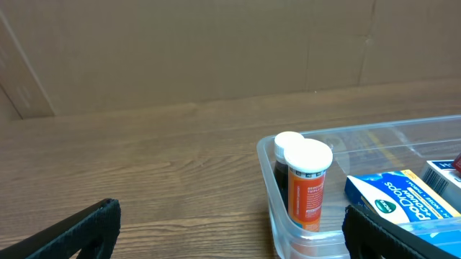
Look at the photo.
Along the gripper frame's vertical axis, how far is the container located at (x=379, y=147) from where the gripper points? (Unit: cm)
7.1 down

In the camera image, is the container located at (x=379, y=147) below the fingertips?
no

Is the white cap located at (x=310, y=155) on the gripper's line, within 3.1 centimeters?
no

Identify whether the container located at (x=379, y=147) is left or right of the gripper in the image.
right

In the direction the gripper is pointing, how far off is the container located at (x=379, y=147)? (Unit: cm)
17.3

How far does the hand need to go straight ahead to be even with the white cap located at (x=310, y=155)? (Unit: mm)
71

